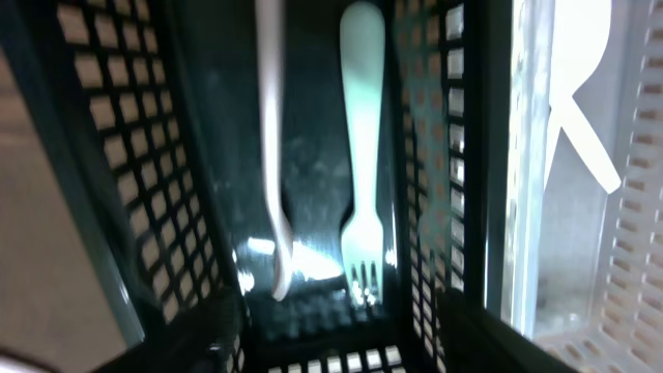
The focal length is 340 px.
From where the picture was taken, the spot at pixel 548,28 is about 3.5 inches away.
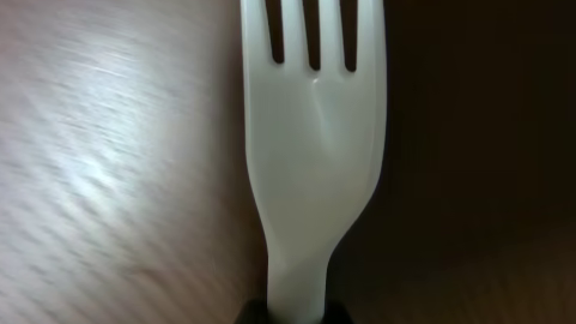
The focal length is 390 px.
From where the picture was taken, the spot at pixel 43,18 is about 2.6 inches away.
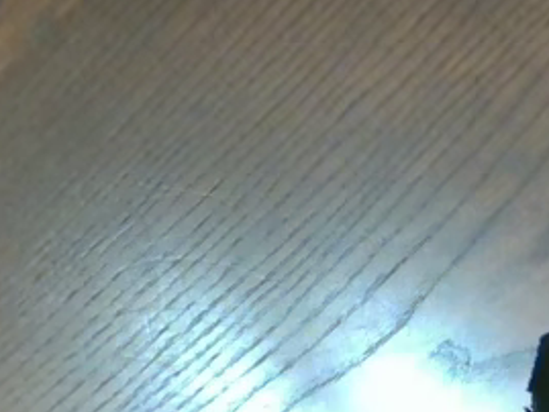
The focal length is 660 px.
From where the picture was taken, the spot at pixel 447,123 is about 9.2 inches away.
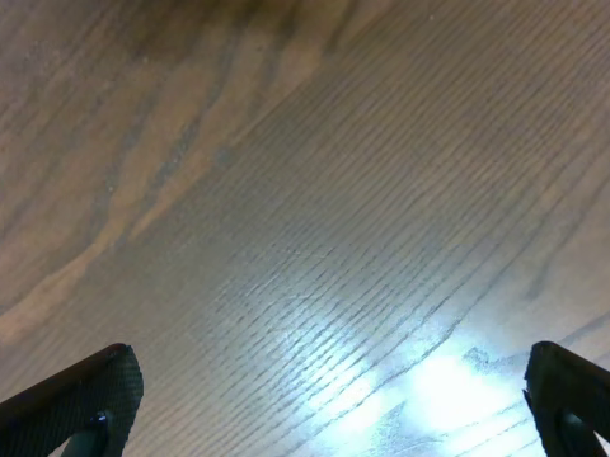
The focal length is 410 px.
From where the picture was taken, the spot at pixel 10,362 is about 9.9 inches away.
